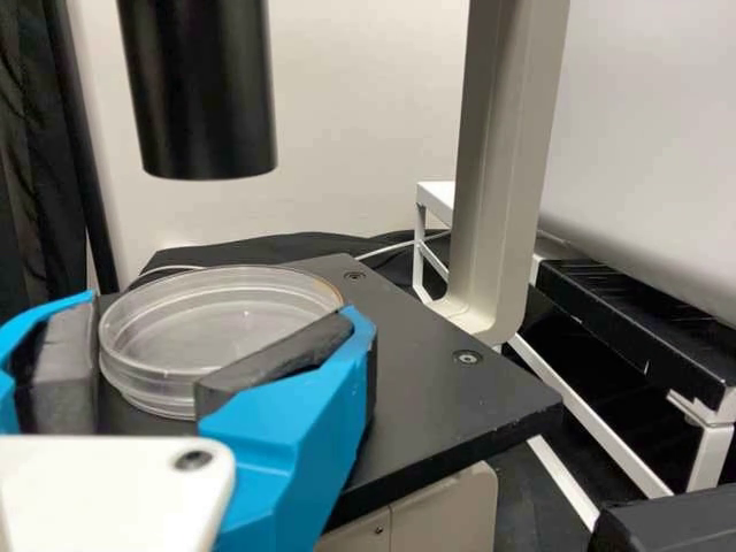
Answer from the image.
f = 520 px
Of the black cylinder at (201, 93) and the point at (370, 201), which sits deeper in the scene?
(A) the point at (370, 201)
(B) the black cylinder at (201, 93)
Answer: (A) the point at (370, 201)
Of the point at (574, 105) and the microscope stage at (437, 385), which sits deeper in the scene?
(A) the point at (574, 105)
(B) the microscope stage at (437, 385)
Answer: (A) the point at (574, 105)
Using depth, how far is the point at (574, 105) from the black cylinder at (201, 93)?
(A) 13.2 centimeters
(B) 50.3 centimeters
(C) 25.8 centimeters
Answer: (C) 25.8 centimeters
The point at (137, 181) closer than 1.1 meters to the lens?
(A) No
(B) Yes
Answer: (B) Yes
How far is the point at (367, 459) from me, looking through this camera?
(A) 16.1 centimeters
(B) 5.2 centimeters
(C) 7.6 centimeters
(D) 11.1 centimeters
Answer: (A) 16.1 centimeters
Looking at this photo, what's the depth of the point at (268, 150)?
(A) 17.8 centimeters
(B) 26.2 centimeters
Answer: (A) 17.8 centimeters
